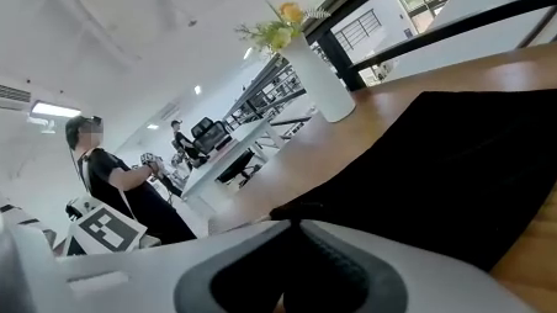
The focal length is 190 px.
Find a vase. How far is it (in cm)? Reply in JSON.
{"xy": [318, 79], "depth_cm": 46.6}
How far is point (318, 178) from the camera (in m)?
0.350
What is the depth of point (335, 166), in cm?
34.3
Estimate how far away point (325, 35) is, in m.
0.654
